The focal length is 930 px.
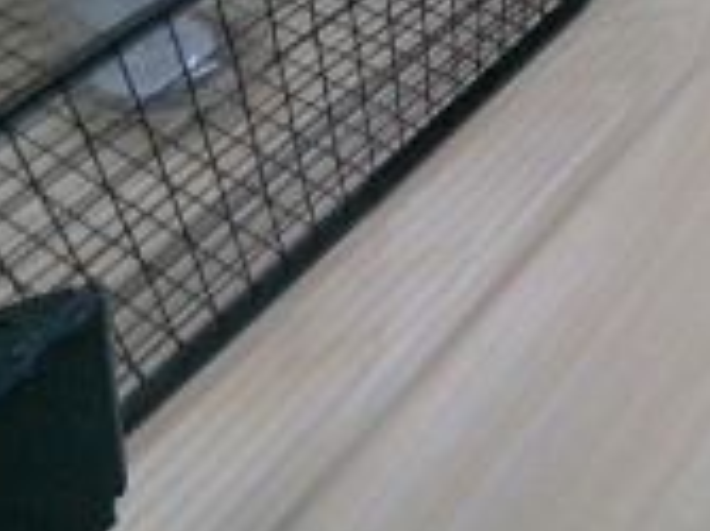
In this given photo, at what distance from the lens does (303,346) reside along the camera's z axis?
0.263m

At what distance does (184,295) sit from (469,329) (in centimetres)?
8.3

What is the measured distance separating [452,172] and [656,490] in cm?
12.3

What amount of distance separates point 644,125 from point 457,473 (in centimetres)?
14.2

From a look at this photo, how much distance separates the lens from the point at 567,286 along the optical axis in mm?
266

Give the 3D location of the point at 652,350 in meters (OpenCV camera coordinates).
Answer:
(0.083, 0.024, 0.250)

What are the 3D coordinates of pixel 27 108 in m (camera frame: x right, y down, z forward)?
(-0.058, -0.028, 0.174)

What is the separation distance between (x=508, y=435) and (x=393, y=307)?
52 mm

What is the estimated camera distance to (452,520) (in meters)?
0.226

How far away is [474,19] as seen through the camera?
0.345 m

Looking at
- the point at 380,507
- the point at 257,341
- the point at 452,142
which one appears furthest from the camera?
the point at 452,142

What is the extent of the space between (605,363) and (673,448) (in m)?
0.030

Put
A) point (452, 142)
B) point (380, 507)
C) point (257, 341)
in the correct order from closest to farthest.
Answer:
point (380, 507) < point (257, 341) < point (452, 142)

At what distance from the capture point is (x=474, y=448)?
0.778 feet

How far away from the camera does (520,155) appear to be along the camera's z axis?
0.301 m

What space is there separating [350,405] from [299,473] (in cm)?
2.3

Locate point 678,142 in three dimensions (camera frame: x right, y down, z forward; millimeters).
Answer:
(108, -41, 298)

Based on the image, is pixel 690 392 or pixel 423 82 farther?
pixel 423 82

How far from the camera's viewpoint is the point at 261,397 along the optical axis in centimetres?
25.4

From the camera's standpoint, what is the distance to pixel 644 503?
22.2 cm

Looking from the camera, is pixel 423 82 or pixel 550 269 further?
pixel 423 82

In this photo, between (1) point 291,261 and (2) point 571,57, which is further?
(2) point 571,57

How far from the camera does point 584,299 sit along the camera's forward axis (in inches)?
10.32
